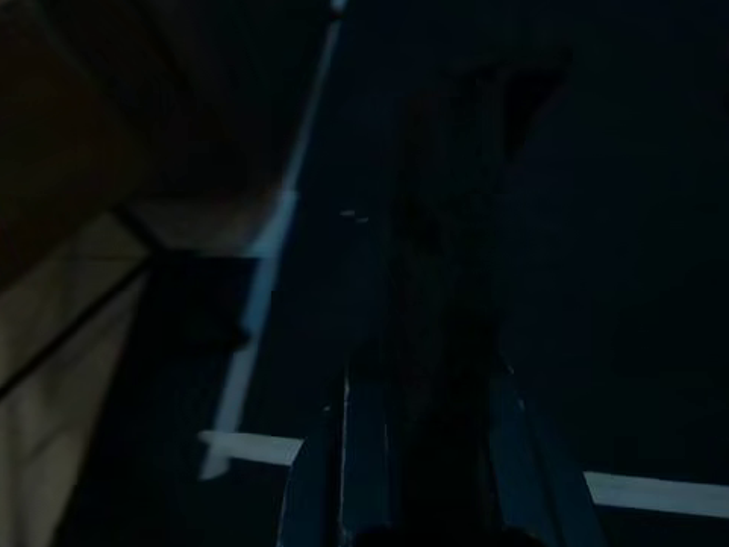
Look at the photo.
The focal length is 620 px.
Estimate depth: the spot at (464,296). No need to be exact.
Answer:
7 cm
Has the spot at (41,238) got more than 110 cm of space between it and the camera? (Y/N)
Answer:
N
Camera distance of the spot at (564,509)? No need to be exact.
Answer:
7 cm
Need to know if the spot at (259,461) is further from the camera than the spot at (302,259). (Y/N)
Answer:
N
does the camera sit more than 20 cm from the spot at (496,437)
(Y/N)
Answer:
N
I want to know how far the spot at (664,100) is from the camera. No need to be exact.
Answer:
94 cm
